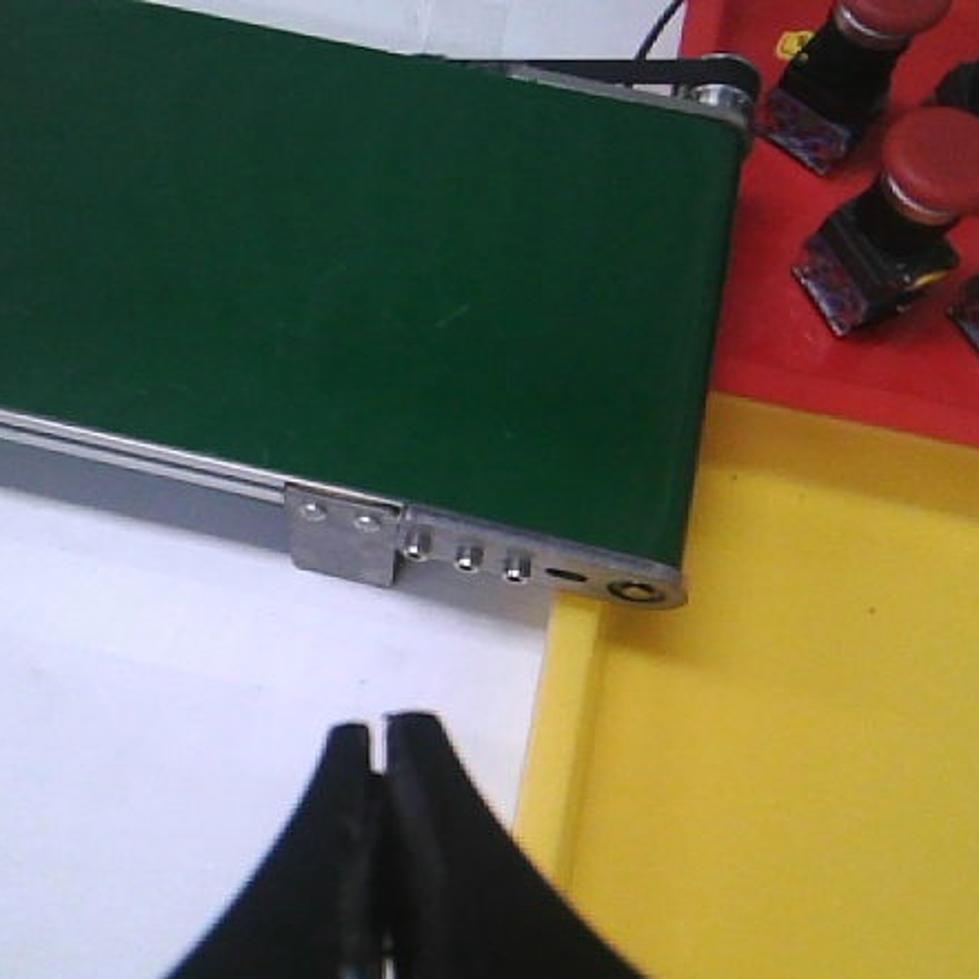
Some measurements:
if the hand moves 50 cm straight ahead, does it still fall short of the red tray at (911, 376)
(A) Yes
(B) No
B
To get the tool pointing straight at the long green conveyor belt, which way do I go and by how much?
0.2 cm to the left, 1.7 cm up
State whether the yellow tray at (809, 782) appears left or right of the gripper.
(A) left
(B) right
B
Does aligning the hand with the red tray at (911, 376) involve moving right?
(A) Yes
(B) No
A
